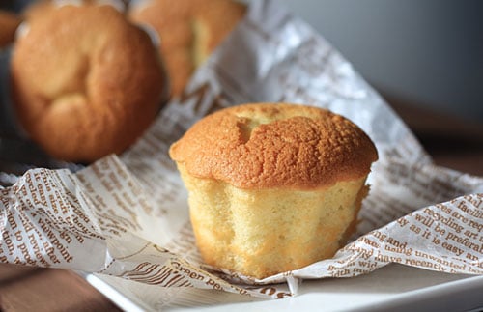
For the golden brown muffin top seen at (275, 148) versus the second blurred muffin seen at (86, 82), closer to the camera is the golden brown muffin top.
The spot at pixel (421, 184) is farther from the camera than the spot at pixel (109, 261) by 9.3 centimeters.
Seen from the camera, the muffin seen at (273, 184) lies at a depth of 35.4 centimeters.
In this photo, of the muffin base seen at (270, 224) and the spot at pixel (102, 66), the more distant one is the spot at pixel (102, 66).
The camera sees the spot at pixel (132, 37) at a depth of 47.9 centimeters.
